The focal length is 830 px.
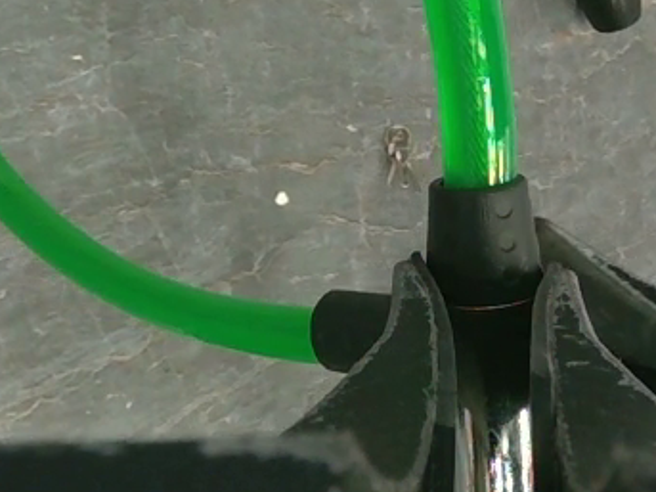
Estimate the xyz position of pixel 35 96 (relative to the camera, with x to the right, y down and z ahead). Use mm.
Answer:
(-101, -54, 319)

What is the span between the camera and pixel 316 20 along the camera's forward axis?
0.40 m

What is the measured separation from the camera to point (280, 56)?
1.276 feet

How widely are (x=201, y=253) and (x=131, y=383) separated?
5.9cm

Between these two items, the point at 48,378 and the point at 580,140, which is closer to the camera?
the point at 48,378

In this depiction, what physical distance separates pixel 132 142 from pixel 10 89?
0.05 metres

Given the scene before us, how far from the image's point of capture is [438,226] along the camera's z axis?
137 millimetres

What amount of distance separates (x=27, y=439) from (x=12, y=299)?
0.05 meters

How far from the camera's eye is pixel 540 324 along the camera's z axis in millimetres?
111

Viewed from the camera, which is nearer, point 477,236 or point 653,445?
point 653,445

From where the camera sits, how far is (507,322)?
0.372 feet

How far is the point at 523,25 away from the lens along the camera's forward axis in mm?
515

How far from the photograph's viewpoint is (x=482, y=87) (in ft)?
0.43

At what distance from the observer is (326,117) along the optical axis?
41.3 cm

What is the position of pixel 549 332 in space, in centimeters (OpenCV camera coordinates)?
(2.9, 1.2, 10.8)

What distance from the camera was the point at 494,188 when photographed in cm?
13.4

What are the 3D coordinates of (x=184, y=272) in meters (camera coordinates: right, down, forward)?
(-0.057, 0.011, 0.372)

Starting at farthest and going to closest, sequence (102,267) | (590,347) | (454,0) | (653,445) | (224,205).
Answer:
1. (224,205)
2. (102,267)
3. (454,0)
4. (590,347)
5. (653,445)

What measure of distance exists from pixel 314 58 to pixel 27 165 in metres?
0.14

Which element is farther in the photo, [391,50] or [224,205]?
[391,50]

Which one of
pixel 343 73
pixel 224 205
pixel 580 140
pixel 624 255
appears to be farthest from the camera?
pixel 624 255

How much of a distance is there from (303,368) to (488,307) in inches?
12.22

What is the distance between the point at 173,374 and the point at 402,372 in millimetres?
288
